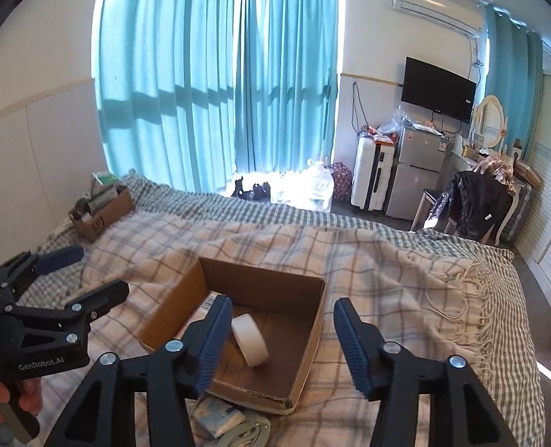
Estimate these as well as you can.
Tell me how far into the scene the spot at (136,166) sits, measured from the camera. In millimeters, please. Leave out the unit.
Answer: 1065
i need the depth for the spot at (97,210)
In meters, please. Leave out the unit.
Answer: 0.584
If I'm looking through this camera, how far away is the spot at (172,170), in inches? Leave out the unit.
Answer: 53.0
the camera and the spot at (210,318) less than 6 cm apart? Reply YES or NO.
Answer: NO
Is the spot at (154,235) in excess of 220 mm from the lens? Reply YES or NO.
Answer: YES
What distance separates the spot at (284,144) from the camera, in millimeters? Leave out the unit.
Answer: 2281
